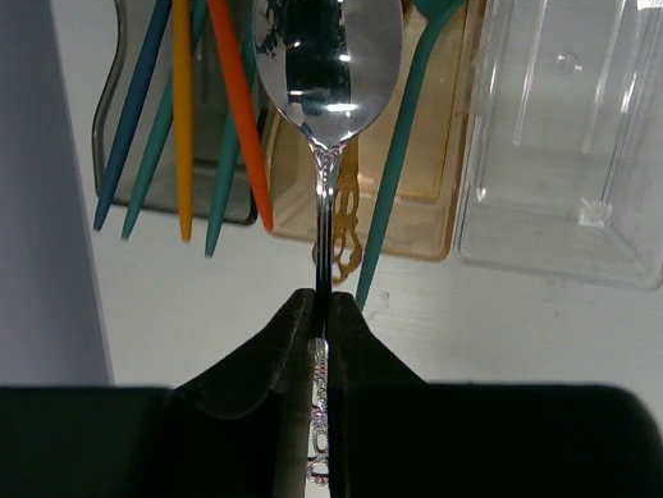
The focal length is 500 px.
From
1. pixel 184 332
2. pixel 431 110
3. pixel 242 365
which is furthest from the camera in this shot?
pixel 184 332

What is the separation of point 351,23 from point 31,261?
0.956 feet

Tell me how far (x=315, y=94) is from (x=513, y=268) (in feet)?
0.614

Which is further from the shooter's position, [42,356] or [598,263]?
[42,356]

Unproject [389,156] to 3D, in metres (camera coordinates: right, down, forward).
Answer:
(0.025, -0.040, 0.214)

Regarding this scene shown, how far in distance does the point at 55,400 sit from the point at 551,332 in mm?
277

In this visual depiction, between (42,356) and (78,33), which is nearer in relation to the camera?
(78,33)

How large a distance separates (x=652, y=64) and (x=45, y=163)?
0.338 m

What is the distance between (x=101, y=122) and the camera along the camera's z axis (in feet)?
0.747

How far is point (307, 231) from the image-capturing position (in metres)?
0.219

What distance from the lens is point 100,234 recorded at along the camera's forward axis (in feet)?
1.071

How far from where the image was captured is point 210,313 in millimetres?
325

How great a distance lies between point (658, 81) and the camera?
0.219 meters

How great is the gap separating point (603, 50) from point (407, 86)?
91mm

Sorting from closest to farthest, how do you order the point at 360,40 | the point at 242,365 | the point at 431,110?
the point at 242,365 → the point at 360,40 → the point at 431,110

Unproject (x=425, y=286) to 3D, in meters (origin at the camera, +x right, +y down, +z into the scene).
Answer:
(0.053, 0.021, 0.281)

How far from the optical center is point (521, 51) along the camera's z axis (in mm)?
229

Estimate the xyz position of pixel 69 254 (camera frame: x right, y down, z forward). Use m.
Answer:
(-0.177, 0.003, 0.341)

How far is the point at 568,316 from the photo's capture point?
266 mm

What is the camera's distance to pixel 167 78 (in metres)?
0.234

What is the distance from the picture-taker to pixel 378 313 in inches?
11.55

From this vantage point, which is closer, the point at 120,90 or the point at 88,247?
the point at 120,90
